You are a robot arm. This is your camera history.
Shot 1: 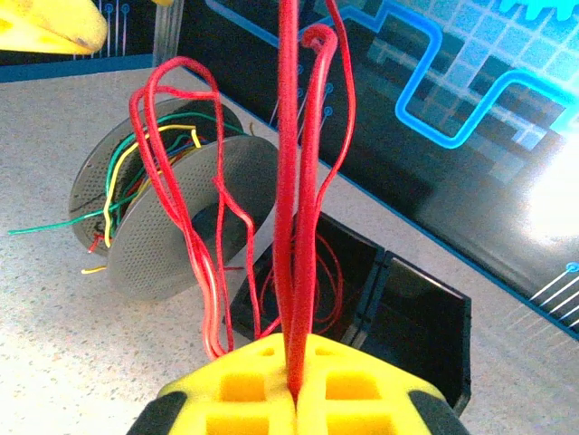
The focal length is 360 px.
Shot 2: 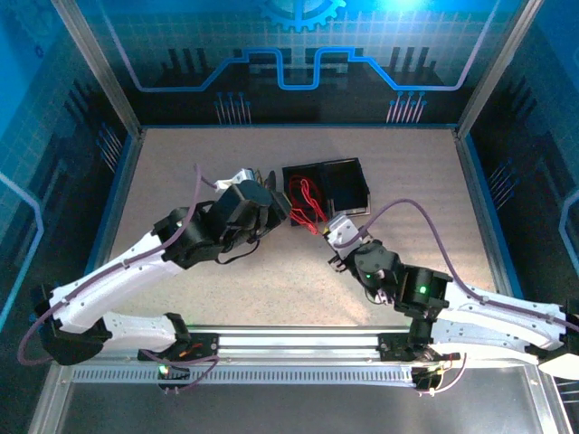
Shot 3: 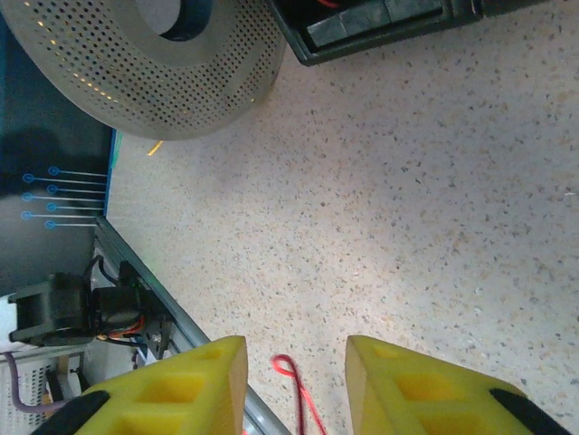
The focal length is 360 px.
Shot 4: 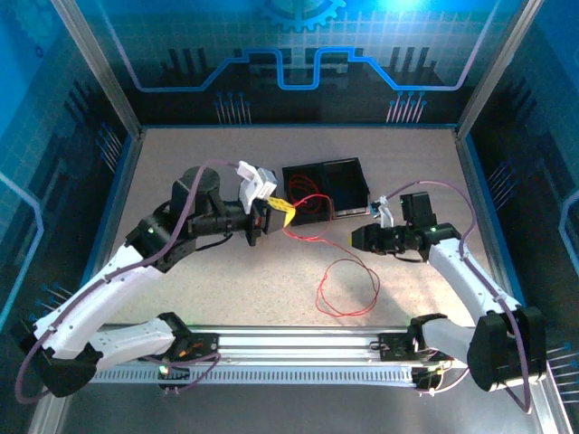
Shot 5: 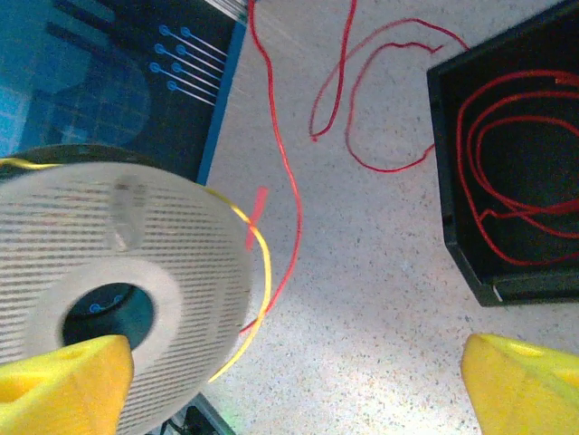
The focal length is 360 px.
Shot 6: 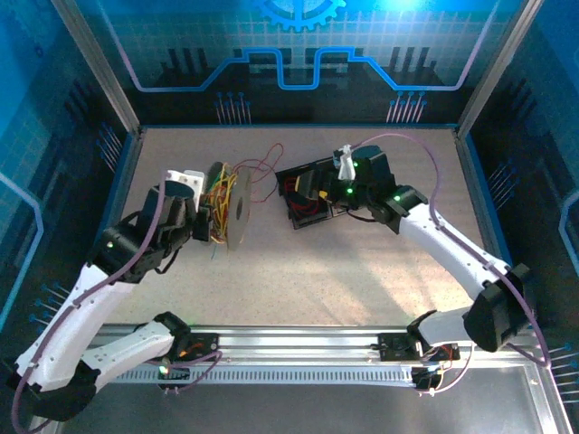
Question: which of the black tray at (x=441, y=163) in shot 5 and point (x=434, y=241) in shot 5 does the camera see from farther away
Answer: It's point (x=434, y=241) in shot 5.

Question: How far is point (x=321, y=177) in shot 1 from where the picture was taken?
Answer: Its depth is about 26.5 inches.

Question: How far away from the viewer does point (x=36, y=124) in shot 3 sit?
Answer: Point (x=36, y=124) in shot 3 sits about 25.2 inches away.

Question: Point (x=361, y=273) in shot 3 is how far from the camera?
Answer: Around 9.5 inches.

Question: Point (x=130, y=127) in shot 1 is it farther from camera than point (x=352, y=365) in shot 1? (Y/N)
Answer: Y

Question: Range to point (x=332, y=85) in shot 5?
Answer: 18.7 inches.

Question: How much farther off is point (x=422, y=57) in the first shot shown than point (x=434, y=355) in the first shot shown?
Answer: Something like 5.9 inches.

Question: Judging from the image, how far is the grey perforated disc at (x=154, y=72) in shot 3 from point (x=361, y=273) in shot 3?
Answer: Approximately 8.0 inches.

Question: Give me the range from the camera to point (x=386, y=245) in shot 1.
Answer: It's about 23.3 inches away.

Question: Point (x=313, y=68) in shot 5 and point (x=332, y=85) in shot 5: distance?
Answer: About 2.3 inches.

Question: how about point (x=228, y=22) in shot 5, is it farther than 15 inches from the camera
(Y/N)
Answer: Y

